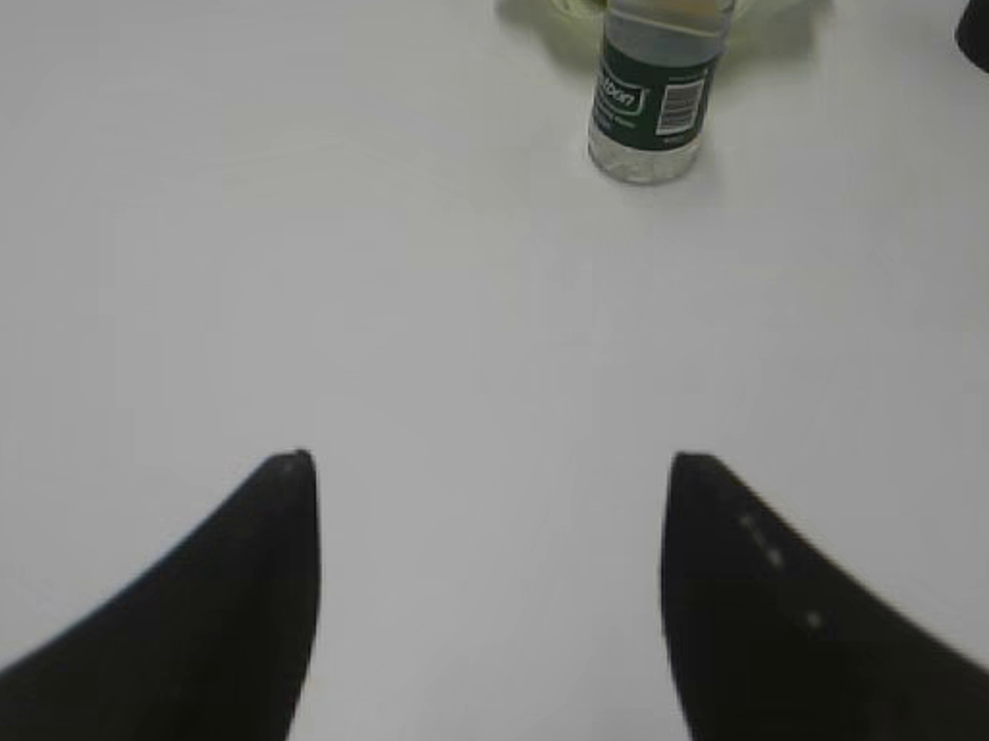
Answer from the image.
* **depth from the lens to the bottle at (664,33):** 0.432 metres
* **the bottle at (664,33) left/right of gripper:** right
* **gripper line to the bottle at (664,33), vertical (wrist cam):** 0.020 metres up
